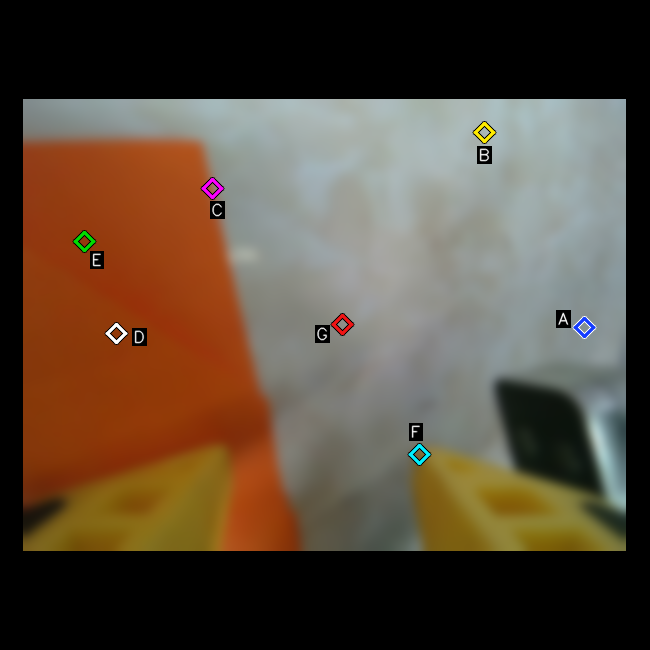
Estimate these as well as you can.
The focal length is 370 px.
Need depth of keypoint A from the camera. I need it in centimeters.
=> Maybe 31.6 cm.
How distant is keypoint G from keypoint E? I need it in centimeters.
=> Roughly 7.2 cm in a straight line.
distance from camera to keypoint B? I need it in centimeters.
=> Roughly 15.6 cm from the viewpoint.
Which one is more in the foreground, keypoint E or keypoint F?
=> That would be keypoint E.
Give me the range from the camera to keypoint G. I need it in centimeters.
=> It's 11.6 cm away.
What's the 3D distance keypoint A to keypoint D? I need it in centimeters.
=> Roughly 36.2 cm in a straight line.
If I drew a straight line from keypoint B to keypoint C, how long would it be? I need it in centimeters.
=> 13.0 cm or so.
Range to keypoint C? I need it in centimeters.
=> 8.2 cm or so.
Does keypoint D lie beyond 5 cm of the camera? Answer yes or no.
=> Yes.
